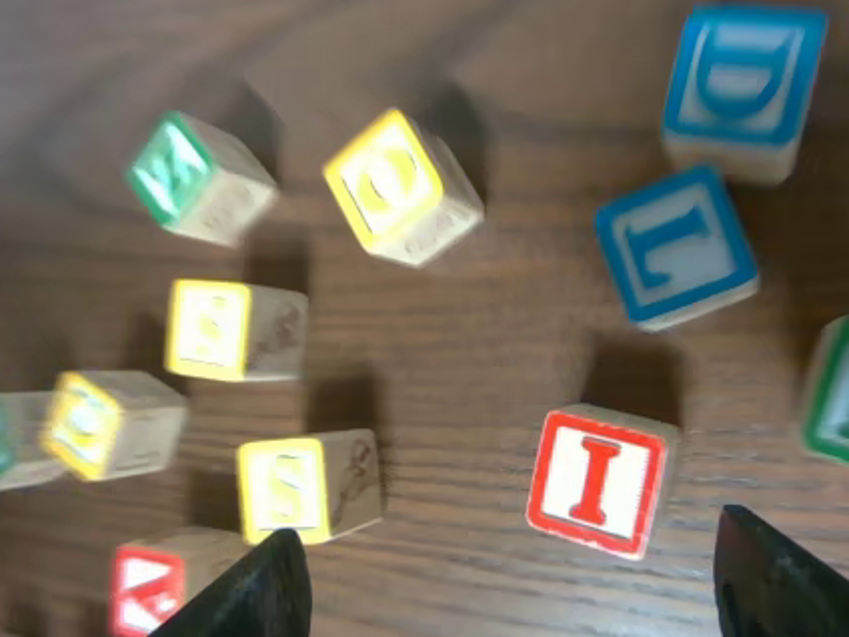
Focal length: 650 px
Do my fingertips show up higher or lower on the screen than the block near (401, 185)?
lower

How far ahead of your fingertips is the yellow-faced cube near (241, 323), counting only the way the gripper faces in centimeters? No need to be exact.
about 11 centimetres

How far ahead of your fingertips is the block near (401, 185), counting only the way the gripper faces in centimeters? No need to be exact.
about 11 centimetres

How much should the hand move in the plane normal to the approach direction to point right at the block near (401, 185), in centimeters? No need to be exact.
left 3 centimetres, then up 4 centimetres

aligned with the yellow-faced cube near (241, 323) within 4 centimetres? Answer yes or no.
no

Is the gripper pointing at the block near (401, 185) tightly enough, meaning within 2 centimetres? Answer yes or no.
no

